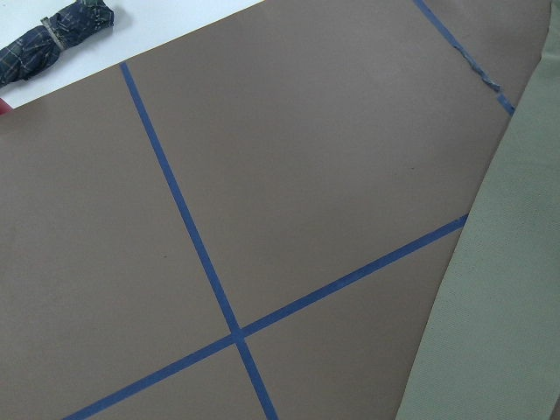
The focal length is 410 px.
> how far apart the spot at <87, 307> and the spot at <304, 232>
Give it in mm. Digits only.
249
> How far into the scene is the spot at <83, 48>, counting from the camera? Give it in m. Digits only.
0.700
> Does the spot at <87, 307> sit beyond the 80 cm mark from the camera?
no
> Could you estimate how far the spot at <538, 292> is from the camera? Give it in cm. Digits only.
41.1
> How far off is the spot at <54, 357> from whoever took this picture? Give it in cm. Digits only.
42.4
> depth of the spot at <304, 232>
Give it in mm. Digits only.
452
